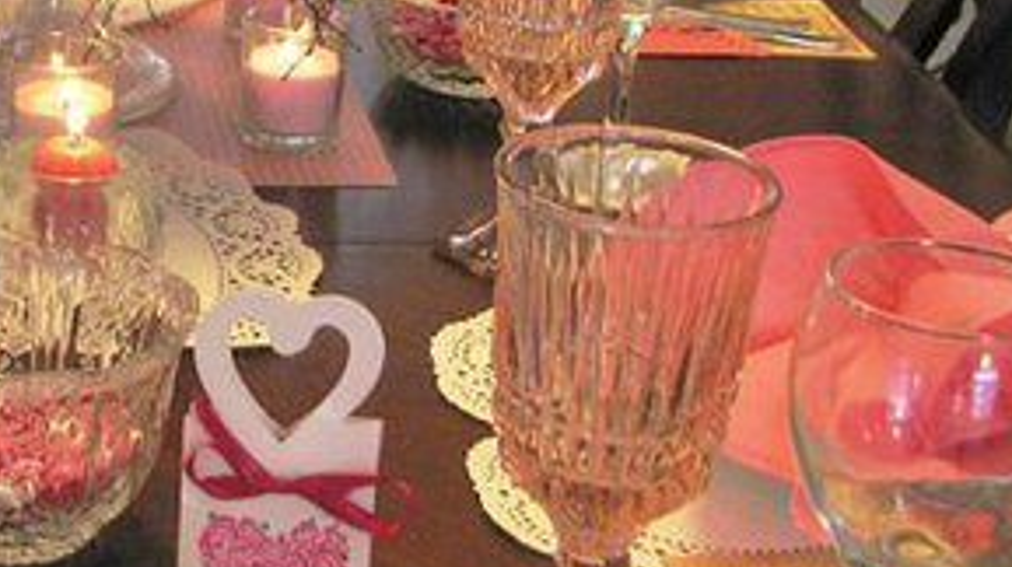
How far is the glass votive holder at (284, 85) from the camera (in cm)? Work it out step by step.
Endpoints: (295, 0), (295, 152)
True size ≈ 8.1 cm
Apparent size = 152 - 0 = 152 px
Focal length ≈ 2540 px
Distance from the camera = focal length · true size / apparent size = 2540 · 8.1 / 152 = 135.4 cm
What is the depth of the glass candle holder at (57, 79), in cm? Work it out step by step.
Endpoints: (63, 31), (63, 136)
True size ≈ 4.9 cm
Apparent size = 136 - 31 = 105 px
Distance from the camera = focal length · true size / apparent size = 2540 · 4.9 / 105 = 118.5 cm
